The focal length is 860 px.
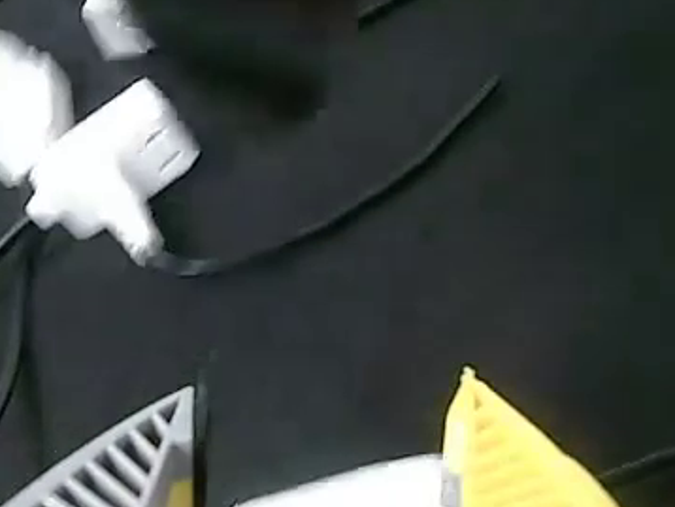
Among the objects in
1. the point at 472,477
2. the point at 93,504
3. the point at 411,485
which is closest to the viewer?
the point at 93,504

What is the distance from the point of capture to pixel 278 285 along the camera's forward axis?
10.02 inches

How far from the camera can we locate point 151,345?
25.4 cm

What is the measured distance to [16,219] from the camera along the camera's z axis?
0.31 meters

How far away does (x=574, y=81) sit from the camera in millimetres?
270

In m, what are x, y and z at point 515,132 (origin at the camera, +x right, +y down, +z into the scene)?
(0.053, -0.036, 0.264)

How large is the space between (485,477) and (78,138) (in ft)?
0.68

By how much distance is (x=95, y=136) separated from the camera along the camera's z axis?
276 millimetres

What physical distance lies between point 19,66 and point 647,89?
0.22m

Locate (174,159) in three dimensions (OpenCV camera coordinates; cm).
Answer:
(-5.5, -3.2, 28.7)

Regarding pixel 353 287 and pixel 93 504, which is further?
pixel 353 287

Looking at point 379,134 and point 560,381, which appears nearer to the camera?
point 560,381

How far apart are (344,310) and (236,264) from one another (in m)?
0.04

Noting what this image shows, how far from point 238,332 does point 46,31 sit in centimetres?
21.7

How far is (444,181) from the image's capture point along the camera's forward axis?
261 mm

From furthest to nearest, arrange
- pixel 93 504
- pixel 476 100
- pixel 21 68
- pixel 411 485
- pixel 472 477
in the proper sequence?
pixel 21 68
pixel 476 100
pixel 411 485
pixel 472 477
pixel 93 504

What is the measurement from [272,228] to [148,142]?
51mm

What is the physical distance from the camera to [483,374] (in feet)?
0.71

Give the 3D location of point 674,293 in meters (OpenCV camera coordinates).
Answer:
(0.080, 0.010, 0.217)

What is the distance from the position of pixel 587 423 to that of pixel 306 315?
80mm

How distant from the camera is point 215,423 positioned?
0.23m

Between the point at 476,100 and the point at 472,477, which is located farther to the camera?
the point at 476,100

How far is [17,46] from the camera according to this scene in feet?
1.27
